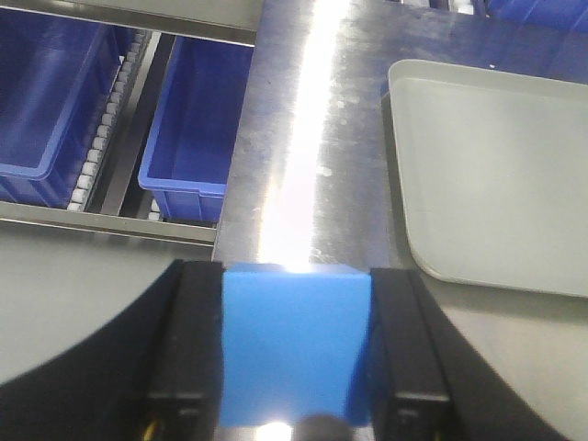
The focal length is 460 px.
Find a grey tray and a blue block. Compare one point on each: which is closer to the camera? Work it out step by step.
Grey tray: pixel (492, 142), depth ≈ 39.2 cm
Blue block: pixel (295, 326), depth ≈ 10.5 cm
Compare the depths: 10.5 < 39.2
Closer: blue block
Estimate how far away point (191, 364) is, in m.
0.08
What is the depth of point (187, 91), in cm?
103.6
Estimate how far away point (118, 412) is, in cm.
6.3
